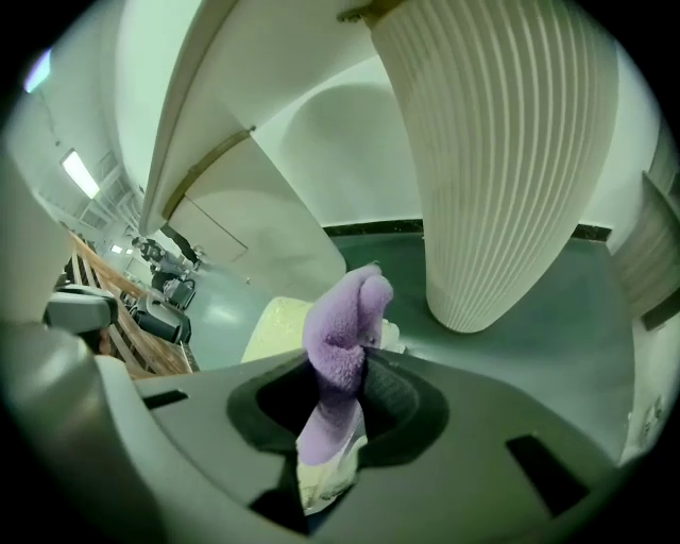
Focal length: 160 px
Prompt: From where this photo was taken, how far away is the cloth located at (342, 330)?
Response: About 8.7 centimeters

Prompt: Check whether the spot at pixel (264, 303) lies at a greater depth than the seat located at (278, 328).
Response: Yes

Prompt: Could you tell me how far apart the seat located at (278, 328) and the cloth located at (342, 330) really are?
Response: About 23.8 centimeters

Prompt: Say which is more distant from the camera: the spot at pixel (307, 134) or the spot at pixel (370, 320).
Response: The spot at pixel (307, 134)

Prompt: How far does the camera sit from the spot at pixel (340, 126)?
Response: About 46.2 centimeters

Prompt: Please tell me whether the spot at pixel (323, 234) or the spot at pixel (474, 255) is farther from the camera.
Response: The spot at pixel (323, 234)

